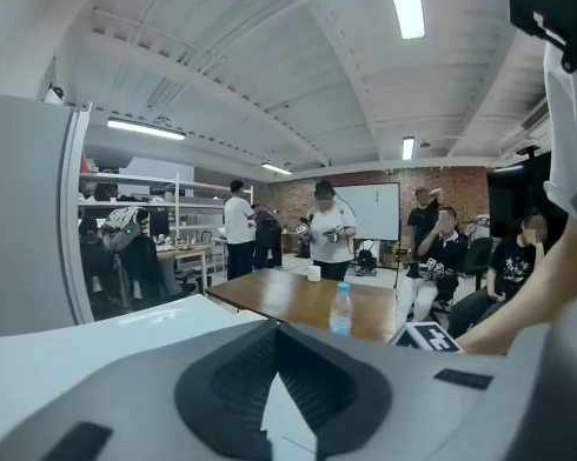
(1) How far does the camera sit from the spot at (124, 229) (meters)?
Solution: 0.99
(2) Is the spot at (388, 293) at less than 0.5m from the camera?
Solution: Nope
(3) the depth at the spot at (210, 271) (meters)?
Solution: 3.88
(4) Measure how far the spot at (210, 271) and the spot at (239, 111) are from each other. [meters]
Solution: 3.38
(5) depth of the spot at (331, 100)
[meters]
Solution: 2.46
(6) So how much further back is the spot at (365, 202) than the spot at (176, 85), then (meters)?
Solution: 1.16
